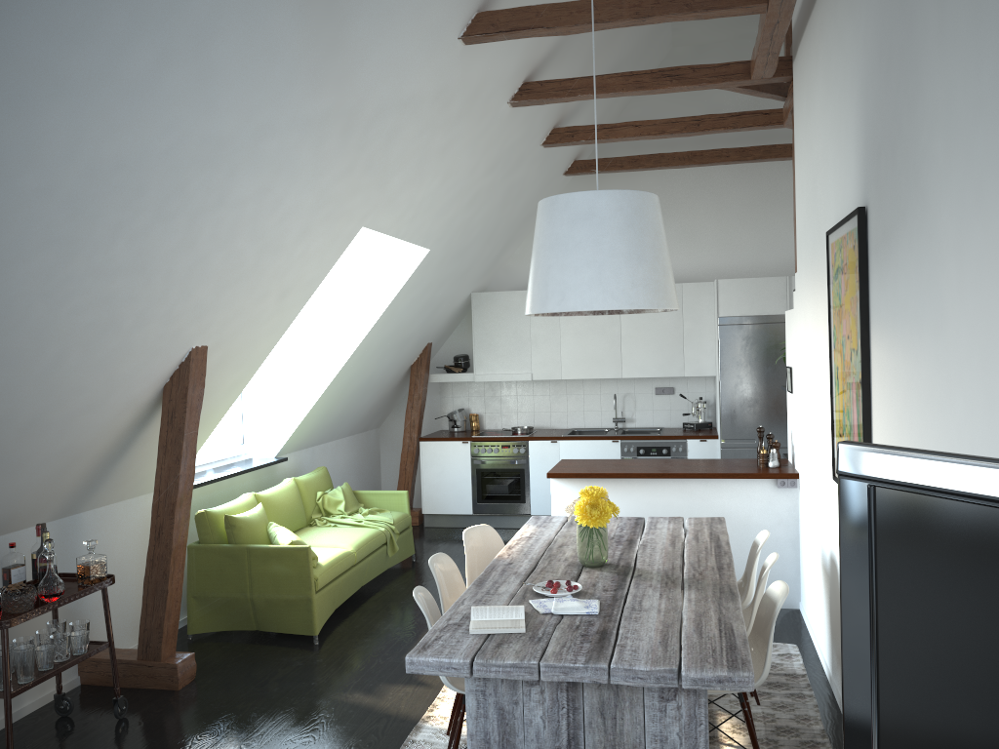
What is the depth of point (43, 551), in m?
4.104
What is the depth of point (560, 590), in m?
3.584
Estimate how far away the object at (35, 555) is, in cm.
425.5
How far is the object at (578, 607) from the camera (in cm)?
338.2
